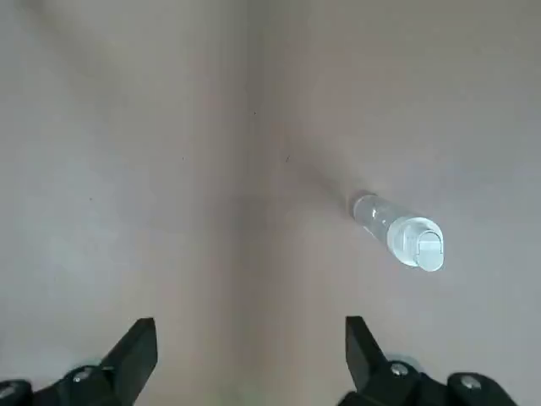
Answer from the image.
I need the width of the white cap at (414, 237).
Looks like 6.4 centimetres.

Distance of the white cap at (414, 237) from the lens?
Depth: 36.7 centimetres.

